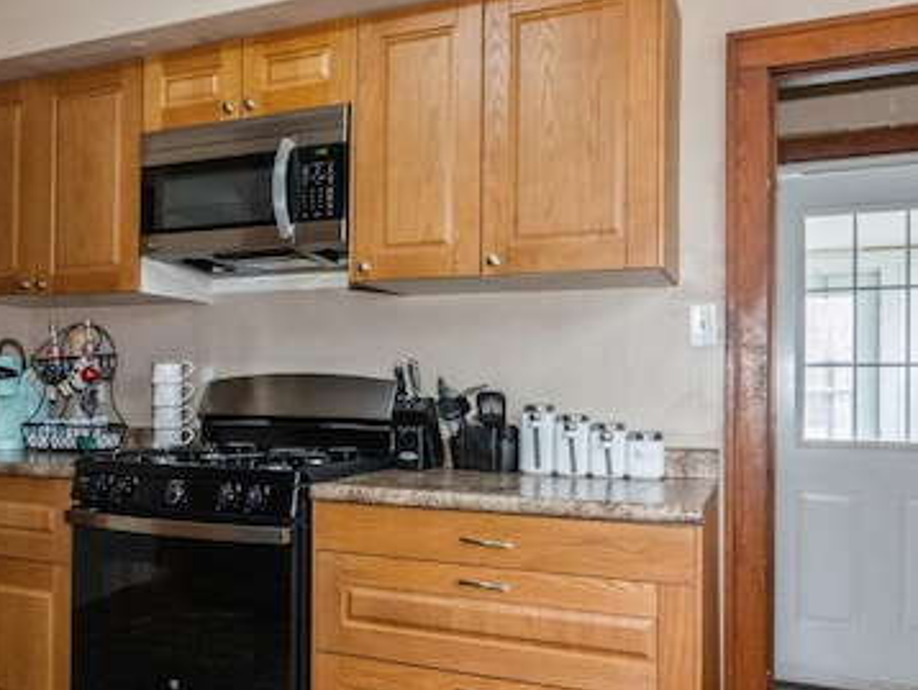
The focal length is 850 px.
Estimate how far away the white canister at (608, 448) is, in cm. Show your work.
Edge pixels: (608, 423), (608, 478)
Actual size ≈ 14.6 cm
Size in pixels = 478 - 423 = 55 px
Distance from the camera = focal length * actual size / size in pixels = 850 * 14.6 / 55 = 225.6 cm
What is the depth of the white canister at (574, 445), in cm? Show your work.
Edge pixels: (571, 413), (571, 477)
Actual size ≈ 16.9 cm
Size in pixels = 477 - 413 = 64 px
Distance from the camera = focal length * actual size / size in pixels = 850 * 16.9 / 64 = 224.5 cm
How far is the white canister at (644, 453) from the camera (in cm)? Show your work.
Edge pixels: (646, 431), (646, 480)
Actual size ≈ 12.8 cm
Size in pixels = 480 - 431 = 49 px
Distance from the camera = focal length * actual size / size in pixels = 850 * 12.8 / 49 = 222.0 cm
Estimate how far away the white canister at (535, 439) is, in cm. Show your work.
Edge pixels: (538, 404), (534, 475)
Actual size ≈ 19.4 cm
Size in pixels = sqrt((538 - 534)^2 + (475 - 404)^2) = 71 px
Distance from the camera = focal length * actual size / size in pixels = 850 * 19.4 / 71 = 232.3 cm
